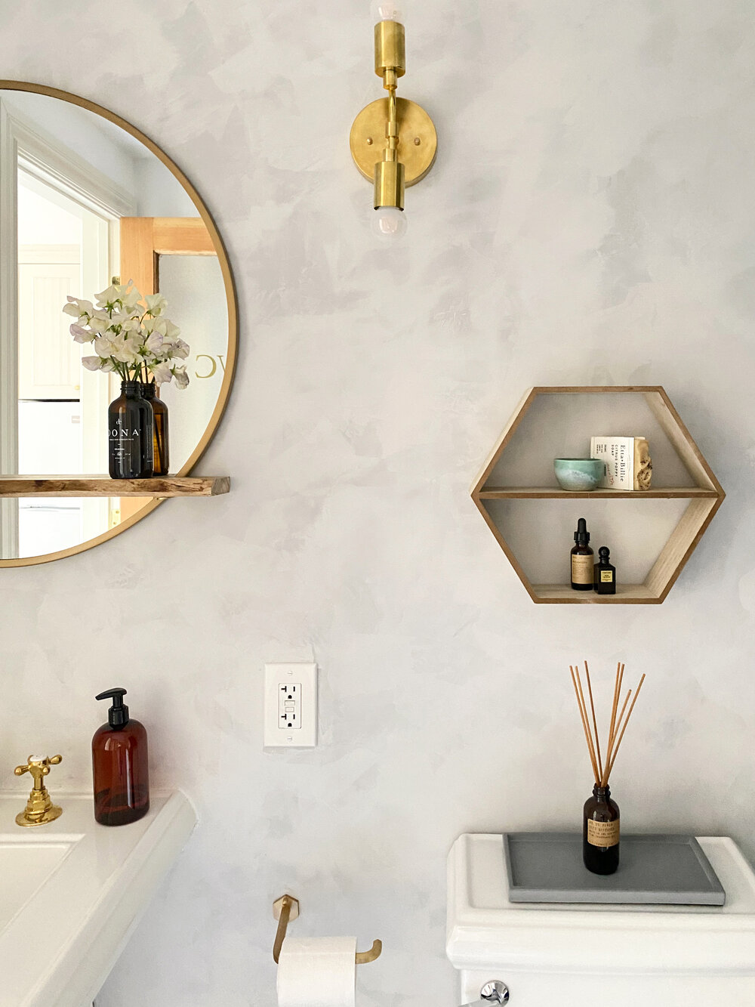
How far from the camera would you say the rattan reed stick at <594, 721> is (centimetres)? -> 137.1 centimetres
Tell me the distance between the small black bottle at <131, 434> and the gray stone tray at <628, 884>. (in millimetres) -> 853 millimetres
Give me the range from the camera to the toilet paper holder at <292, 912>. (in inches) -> 55.1 inches
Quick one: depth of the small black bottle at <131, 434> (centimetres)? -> 129.0 centimetres
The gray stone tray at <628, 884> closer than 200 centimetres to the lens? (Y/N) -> Y
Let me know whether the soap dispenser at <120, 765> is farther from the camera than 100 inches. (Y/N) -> N
